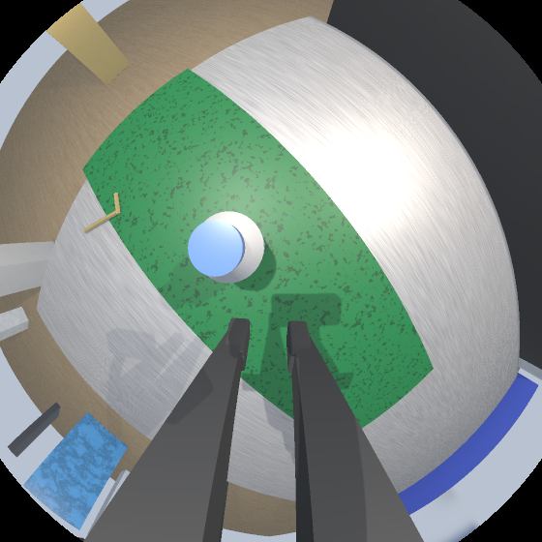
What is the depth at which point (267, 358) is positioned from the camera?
0.24 meters

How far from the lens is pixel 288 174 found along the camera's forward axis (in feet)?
0.71

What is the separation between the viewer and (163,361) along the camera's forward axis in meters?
0.24

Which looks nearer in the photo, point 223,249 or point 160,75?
point 223,249

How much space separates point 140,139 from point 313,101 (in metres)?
0.24

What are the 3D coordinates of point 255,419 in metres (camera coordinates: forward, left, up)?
(0.258, 0.023, -0.229)

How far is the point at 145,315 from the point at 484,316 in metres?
0.61

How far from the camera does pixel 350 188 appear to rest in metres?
0.22

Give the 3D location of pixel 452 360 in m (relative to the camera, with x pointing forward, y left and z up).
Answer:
(0.260, -0.352, -0.174)

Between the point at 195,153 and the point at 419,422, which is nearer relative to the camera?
the point at 195,153

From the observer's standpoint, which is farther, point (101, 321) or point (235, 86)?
point (101, 321)

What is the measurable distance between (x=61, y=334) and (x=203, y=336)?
0.33 metres

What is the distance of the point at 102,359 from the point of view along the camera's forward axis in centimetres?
24.2

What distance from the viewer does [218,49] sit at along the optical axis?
2.554 feet

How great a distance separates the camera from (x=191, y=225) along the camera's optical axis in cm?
22.0

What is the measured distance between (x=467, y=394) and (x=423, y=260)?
44.9 cm

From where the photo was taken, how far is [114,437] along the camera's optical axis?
3.708 feet
